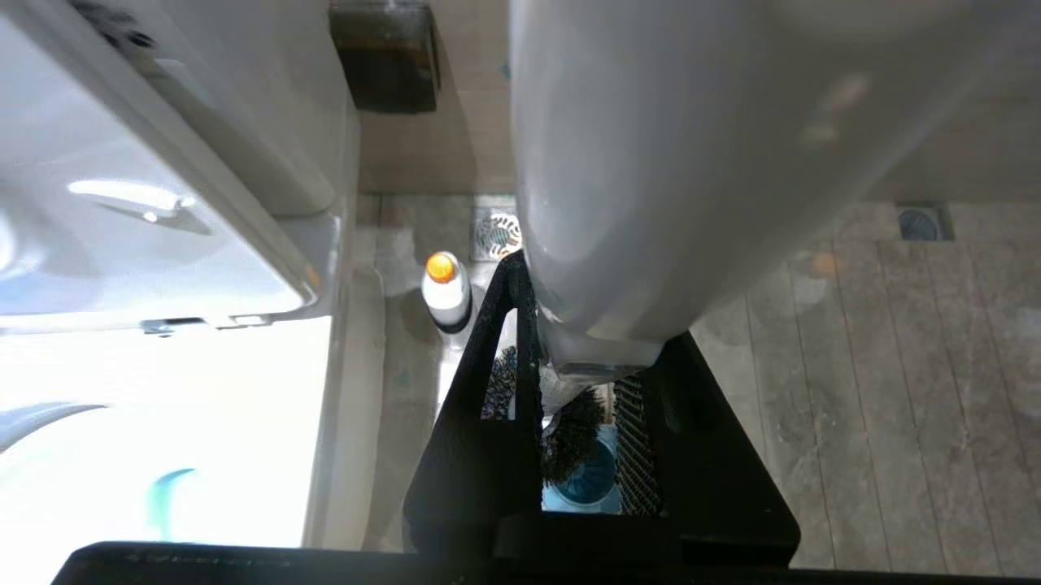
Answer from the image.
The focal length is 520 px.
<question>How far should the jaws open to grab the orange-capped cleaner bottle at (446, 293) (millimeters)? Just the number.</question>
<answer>59</answer>
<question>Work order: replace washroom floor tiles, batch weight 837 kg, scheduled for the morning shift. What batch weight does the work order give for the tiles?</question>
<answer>837 kg</answer>
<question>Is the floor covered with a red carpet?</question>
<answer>No, the floor is covered with greyish tiles.</answer>
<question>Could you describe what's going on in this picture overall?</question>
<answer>A black gripper is holding a large, pale grey object over a tiled floor in what looks like a bathroom. A glossy white fixture with a lid fills the left side, and a white bottle with an orange cap stands on the floor beside it. Something with dark bristles and a blue item can be seen between the jaws.</answer>
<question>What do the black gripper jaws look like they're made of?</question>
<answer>Black plastic</answer>
